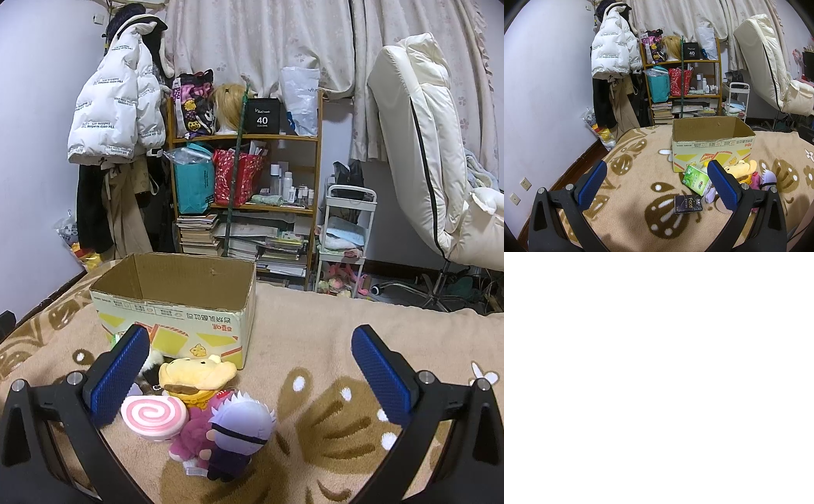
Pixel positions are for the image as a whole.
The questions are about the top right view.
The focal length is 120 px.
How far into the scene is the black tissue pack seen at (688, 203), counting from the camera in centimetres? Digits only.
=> 22.4
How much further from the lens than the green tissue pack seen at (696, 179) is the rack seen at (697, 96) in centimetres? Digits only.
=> 76.4
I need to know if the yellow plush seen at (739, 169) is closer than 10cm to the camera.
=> No.
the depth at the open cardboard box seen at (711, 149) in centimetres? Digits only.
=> 27.7
